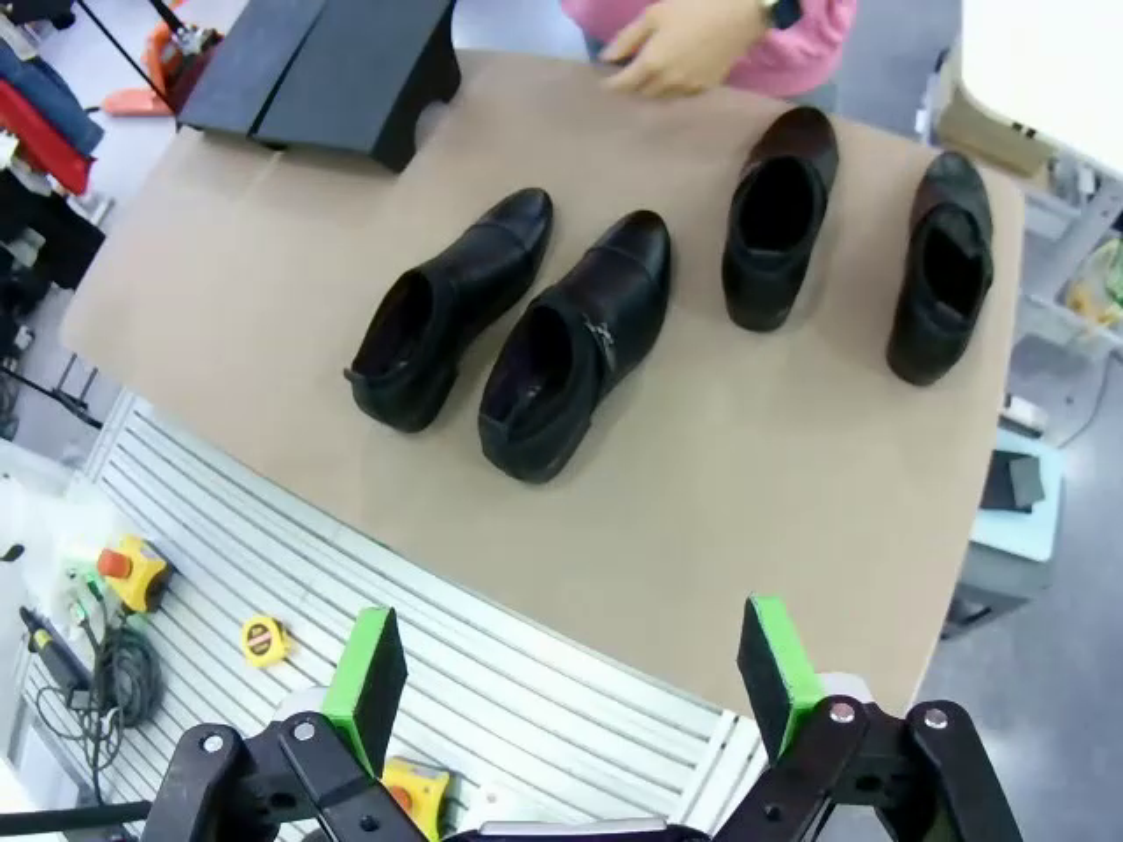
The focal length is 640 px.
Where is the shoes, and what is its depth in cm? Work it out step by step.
Position in the image: (579, 342)
Opposite edges: (530, 306), (624, 376)
Size in pixels = sqrt((624 - 530)**2 + (376 - 306)**2) = 117 px
Real size ~ 9.5 cm
Depth = focal length * real size / size in pixels = 640 * 9.5 / 117 = 52.0 cm
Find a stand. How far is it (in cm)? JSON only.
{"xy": [323, 62], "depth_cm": 67.3}
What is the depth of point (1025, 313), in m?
0.97
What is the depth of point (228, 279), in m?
0.70
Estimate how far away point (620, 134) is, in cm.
63.8
